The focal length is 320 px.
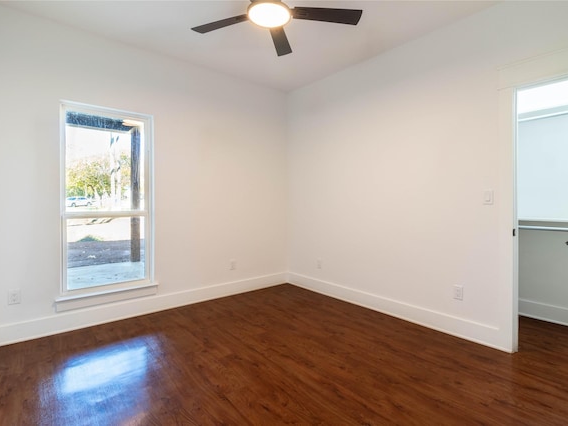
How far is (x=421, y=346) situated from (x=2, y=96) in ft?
13.2

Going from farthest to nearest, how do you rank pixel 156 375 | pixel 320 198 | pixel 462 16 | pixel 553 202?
pixel 320 198, pixel 553 202, pixel 462 16, pixel 156 375

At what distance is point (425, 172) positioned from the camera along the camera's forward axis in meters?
3.03

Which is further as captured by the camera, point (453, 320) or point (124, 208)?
point (124, 208)

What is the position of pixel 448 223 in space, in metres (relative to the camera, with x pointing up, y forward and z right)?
(-0.10, 2.86, 1.50)

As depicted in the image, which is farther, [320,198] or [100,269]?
[320,198]

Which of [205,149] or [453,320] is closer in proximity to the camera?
[453,320]

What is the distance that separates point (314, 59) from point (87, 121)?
2.42m

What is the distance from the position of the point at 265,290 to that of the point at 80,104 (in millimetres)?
2915

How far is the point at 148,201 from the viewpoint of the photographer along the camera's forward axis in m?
3.56

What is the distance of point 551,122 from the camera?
314cm

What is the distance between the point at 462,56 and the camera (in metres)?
2.75

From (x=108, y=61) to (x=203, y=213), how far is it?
70.9 inches

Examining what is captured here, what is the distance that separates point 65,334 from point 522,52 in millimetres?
4476

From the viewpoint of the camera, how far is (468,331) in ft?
8.89

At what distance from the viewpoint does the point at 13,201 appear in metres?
2.80

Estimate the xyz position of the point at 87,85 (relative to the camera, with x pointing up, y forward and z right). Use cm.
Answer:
(121, 312, -185)

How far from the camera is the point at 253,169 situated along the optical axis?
4.36 meters

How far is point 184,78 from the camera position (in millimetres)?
3705

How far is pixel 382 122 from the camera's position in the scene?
3412 mm

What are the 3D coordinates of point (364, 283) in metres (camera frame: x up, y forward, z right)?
(-0.81, 3.63, 0.92)

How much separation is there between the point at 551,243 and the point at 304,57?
317cm

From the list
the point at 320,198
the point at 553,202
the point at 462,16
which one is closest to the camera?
the point at 462,16
